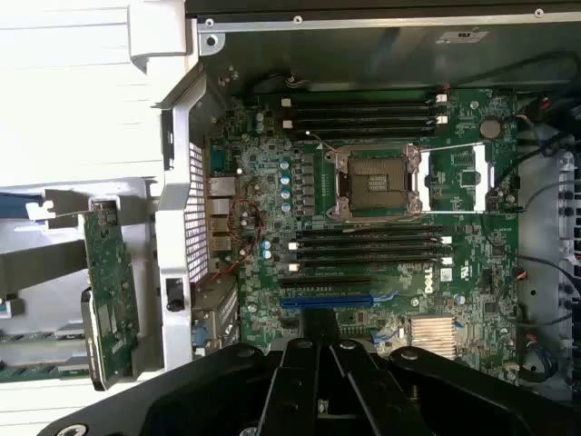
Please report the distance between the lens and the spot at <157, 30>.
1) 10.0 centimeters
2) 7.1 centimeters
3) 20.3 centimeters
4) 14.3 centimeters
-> 3) 20.3 centimeters
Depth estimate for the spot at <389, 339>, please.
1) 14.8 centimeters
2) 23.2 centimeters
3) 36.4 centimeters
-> 3) 36.4 centimeters
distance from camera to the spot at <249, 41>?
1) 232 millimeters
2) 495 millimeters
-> 1) 232 millimeters
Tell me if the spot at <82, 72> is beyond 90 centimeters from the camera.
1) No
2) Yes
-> 1) No
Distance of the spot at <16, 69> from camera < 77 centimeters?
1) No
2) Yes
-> 2) Yes
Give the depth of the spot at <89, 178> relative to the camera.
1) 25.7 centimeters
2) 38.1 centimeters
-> 2) 38.1 centimeters
